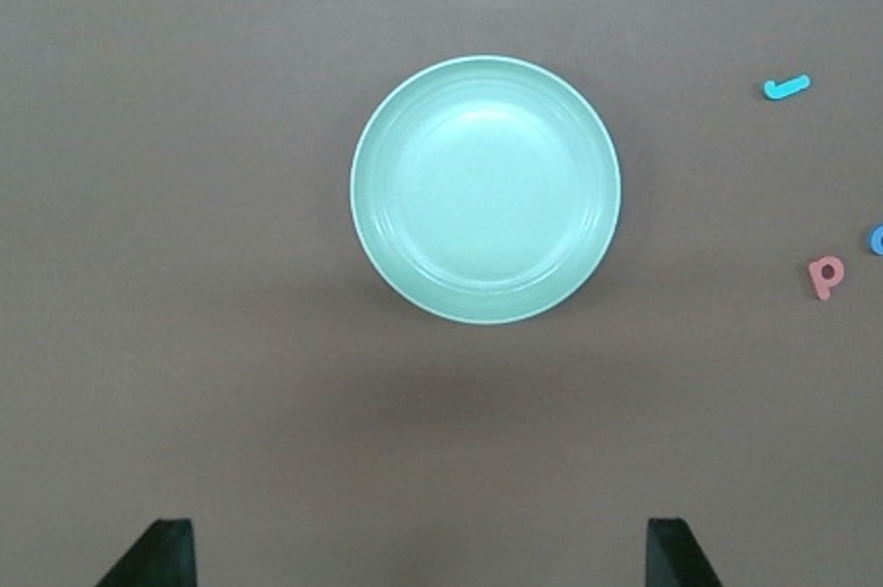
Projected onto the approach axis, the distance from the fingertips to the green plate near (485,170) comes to 420 mm.
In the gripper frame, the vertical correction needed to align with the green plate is 83 mm up.
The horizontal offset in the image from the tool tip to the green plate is 21 mm to the right.
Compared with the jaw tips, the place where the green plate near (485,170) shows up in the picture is higher.
